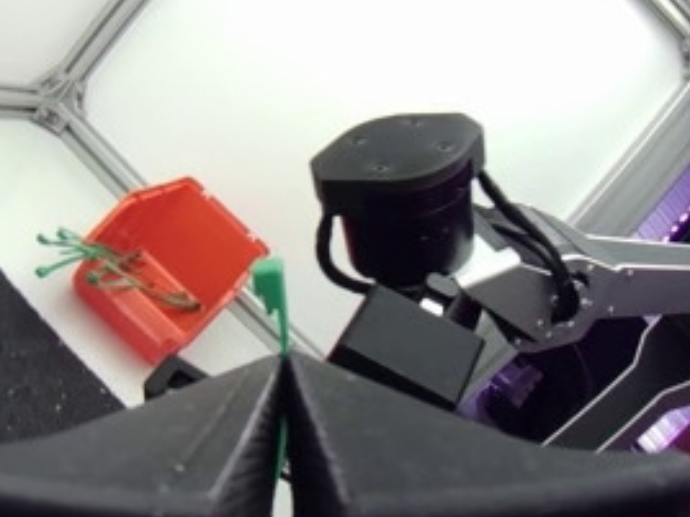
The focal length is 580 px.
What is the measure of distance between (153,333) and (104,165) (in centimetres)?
39.9

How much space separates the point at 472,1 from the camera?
0.753 meters

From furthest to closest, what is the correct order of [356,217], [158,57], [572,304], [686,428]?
[686,428]
[158,57]
[572,304]
[356,217]

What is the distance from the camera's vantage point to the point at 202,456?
2.11 inches

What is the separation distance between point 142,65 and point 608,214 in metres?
0.723

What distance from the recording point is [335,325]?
862 millimetres

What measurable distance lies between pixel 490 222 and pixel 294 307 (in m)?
0.624

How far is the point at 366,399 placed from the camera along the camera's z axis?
77 mm

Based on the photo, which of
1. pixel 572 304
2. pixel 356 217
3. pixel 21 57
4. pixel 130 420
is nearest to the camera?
pixel 130 420

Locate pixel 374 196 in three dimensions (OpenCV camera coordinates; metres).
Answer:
(0.011, -0.023, 0.219)

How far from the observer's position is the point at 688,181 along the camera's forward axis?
8.105 ft

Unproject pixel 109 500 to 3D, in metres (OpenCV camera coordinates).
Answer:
(-0.017, 0.018, 0.038)

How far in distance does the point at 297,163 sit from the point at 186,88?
0.202 meters

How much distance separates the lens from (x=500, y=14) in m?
0.753

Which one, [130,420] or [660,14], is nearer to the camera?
[130,420]

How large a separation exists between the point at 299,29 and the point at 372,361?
0.705m

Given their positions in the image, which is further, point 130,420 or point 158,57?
point 158,57

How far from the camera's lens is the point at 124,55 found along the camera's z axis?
2.668ft

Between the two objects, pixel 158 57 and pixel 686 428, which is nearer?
pixel 158 57

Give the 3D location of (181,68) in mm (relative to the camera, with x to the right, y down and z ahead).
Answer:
(-240, -282, 809)

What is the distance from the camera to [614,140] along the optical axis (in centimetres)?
77.1

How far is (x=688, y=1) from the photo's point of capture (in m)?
0.681

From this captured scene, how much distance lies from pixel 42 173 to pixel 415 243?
0.627 meters
